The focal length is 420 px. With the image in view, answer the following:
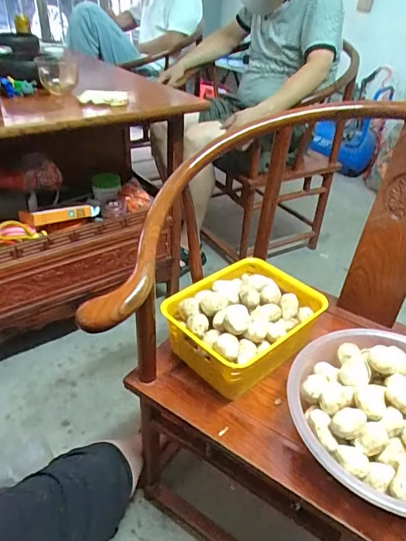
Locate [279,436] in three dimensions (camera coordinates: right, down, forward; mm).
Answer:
(119, 259, 649)

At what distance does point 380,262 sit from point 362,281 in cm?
5.4

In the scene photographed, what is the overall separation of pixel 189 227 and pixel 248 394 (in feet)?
1.052

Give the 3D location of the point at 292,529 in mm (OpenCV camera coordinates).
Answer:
(188, 546, 874)

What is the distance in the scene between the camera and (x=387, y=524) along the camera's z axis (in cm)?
54.9

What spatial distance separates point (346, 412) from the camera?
547 mm

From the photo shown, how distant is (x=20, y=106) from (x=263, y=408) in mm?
896

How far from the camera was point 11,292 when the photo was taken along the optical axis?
108.4 cm

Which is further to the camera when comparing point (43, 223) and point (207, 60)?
point (207, 60)

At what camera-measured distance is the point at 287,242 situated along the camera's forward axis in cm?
171.4

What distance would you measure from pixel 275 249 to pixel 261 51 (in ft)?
2.454

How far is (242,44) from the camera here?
152.4 centimetres

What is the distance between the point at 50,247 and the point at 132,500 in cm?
64.7

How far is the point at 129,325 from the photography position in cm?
132.5

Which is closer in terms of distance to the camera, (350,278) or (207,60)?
(350,278)

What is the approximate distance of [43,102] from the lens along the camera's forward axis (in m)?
1.042

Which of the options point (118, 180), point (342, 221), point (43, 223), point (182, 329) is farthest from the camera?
point (342, 221)

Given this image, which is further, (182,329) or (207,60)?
(207,60)

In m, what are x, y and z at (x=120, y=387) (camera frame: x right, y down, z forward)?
(-0.229, 0.326, 1.157)

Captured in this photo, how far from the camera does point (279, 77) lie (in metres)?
1.406

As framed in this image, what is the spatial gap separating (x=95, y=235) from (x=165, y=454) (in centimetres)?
60.4

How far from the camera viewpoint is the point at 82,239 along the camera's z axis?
45.35 inches

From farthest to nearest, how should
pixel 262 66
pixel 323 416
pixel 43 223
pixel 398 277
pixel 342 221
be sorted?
1. pixel 342 221
2. pixel 262 66
3. pixel 43 223
4. pixel 398 277
5. pixel 323 416
